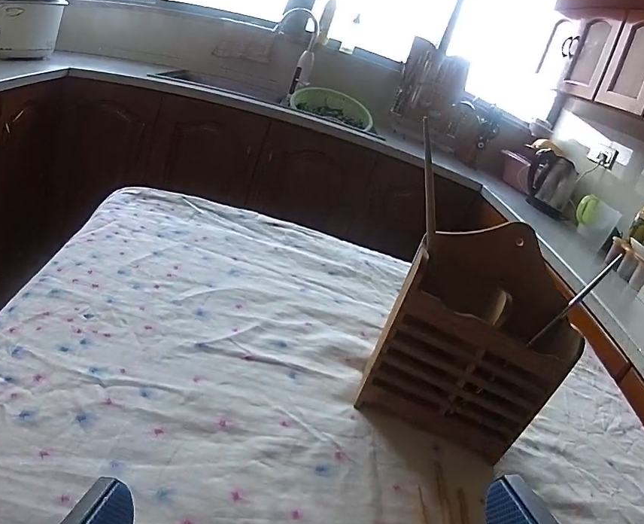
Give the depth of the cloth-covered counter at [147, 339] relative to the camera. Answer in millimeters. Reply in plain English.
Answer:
The cloth-covered counter at [147, 339] sits 358 mm from the camera.
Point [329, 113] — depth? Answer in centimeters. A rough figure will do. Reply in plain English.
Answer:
Along the camera's viewing axis, point [329, 113] is 168 cm out.
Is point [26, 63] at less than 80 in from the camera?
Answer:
yes
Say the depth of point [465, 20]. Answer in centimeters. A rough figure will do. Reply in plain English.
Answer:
In this image, the depth of point [465, 20] is roughly 194 cm.
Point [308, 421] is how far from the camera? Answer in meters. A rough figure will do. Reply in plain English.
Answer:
The distance from the camera to point [308, 421] is 0.34 m.
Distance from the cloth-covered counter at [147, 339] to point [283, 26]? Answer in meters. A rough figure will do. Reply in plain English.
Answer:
Taking depth into account, point [283, 26] and the cloth-covered counter at [147, 339] are 1.76 m apart.
